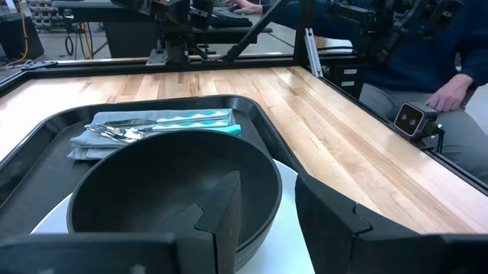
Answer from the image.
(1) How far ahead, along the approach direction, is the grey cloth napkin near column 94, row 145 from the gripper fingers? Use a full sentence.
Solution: The gripper's remaining advance to be level with the grey cloth napkin near column 94, row 145 is 22.3 cm.
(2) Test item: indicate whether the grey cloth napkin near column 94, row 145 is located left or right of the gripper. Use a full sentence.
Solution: To grasp the grey cloth napkin near column 94, row 145, the jaws have to slide left.
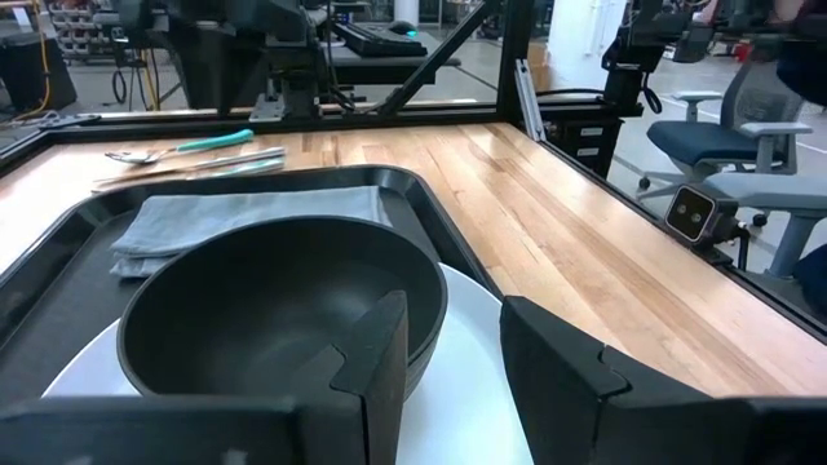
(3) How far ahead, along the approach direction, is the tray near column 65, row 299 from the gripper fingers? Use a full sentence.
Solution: The gripper's remaining advance to be level with the tray near column 65, row 299 is 19.9 cm.
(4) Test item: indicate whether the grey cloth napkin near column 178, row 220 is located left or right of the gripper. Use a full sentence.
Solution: To grasp the grey cloth napkin near column 178, row 220, the jaws have to slide left.
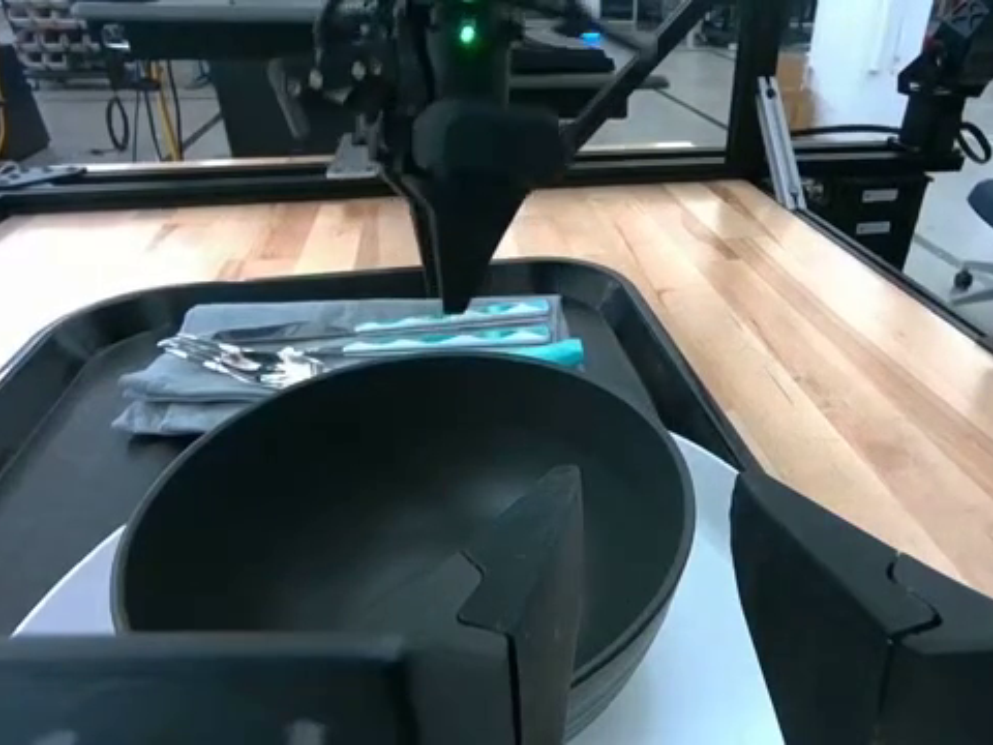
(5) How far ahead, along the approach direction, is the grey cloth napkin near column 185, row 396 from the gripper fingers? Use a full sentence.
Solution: The gripper's remaining advance to be level with the grey cloth napkin near column 185, row 396 is 22.3 cm.
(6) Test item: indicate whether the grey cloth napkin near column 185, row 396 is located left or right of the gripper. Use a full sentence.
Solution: To grasp the grey cloth napkin near column 185, row 396, the jaws have to slide left.
